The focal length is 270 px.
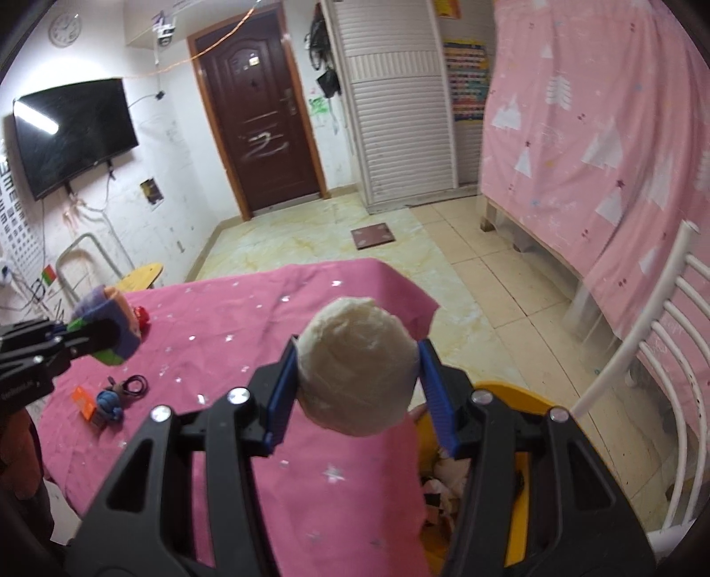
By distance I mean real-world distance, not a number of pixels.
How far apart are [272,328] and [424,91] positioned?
1944 mm

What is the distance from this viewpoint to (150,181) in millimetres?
1408

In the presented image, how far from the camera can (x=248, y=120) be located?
2.019m

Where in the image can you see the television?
(73,133)

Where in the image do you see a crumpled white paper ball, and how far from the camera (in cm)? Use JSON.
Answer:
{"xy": [357, 364], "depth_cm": 9.4}

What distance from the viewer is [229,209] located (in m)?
2.445

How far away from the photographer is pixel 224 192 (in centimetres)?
232.9

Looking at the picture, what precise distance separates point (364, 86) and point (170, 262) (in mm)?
1788

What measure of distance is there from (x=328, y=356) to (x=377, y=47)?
1.980m

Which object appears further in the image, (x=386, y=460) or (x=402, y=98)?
(x=402, y=98)

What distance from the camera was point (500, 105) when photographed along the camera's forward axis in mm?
1089

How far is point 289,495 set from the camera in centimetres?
13.6

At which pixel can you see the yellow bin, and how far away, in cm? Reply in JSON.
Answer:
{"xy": [524, 400], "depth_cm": 25.8}

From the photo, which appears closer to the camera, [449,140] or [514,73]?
[514,73]

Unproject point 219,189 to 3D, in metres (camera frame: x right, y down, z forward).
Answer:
(-1.355, -0.878, 2.297)

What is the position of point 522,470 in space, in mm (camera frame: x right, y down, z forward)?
(254, 297, 292)

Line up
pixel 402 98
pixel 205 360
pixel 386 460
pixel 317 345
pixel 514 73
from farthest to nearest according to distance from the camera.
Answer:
pixel 402 98 > pixel 514 73 > pixel 205 360 > pixel 386 460 > pixel 317 345

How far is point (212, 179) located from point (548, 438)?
2.797 m

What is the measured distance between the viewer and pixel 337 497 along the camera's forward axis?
13.3 centimetres

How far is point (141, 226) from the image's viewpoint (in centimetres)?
130.2
